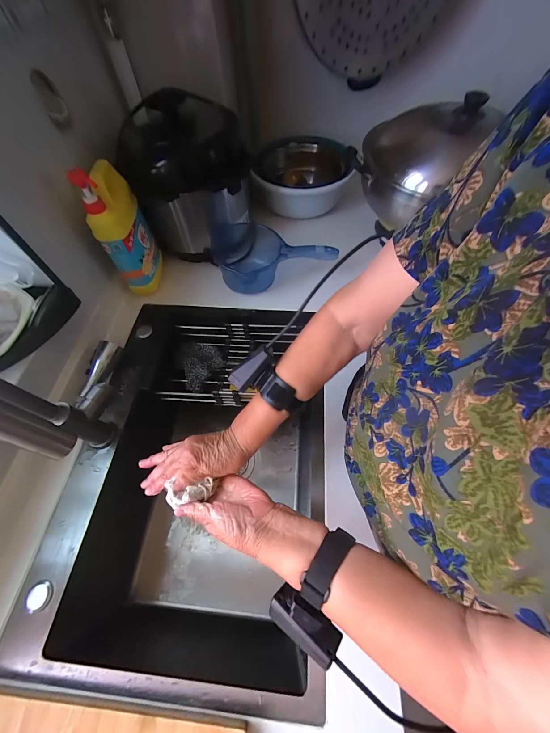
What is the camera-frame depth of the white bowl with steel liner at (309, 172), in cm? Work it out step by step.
Edges: (251, 170), (355, 170)
Actual size across the line of sight ≈ 29.1 cm
Size in pixels = 355 − 251 = 104 px
Focal length ≈ 270 px
Depth = focal length × actual size ÷ size in pixels = 270 × 29.1 ÷ 104 = 75.5 cm
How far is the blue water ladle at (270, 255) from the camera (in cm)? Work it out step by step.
Edges: (233, 291), (332, 246)
Actual size across the line of sight ≈ 26.6 cm
Size in pixels = √((332 − 233)² + (291 − 246)²) = 109 px
Depth = focal length × actual size ÷ size in pixels = 270 × 26.6 ÷ 109 = 65.9 cm
